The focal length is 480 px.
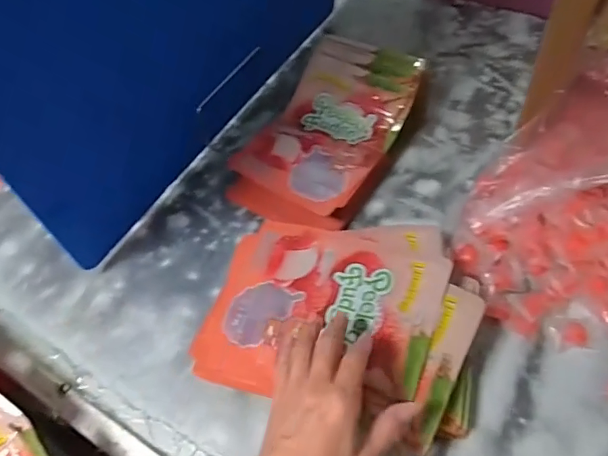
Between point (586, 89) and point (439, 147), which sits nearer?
point (586, 89)

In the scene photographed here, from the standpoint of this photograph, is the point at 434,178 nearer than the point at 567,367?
No

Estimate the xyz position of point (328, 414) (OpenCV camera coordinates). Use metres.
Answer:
(0.017, 0.127, 0.325)

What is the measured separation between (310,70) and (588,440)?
0.52 metres

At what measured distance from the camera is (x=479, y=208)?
1.686 ft

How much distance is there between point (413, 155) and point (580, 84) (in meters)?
0.21

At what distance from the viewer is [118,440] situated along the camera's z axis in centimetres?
45.9

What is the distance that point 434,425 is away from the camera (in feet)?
1.29

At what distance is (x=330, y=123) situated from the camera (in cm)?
62.8

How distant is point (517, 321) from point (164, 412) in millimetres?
361

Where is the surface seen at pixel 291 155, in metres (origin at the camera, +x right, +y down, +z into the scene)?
(-0.015, -0.091, 0.596)

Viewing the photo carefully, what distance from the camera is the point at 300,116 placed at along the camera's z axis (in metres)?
0.65

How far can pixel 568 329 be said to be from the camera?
0.47m

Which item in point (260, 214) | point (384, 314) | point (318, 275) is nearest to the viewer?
point (384, 314)

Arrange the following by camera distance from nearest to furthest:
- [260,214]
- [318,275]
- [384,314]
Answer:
[384,314] < [318,275] < [260,214]

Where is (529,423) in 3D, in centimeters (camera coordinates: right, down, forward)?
(20.8, 18.0, 43.6)

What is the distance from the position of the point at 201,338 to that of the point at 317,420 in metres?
0.20

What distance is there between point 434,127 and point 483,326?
0.30m

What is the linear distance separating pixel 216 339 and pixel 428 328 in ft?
0.69

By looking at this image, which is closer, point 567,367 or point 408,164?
point 567,367

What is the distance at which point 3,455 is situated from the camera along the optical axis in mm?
413

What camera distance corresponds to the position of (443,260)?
0.47m

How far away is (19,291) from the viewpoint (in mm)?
567
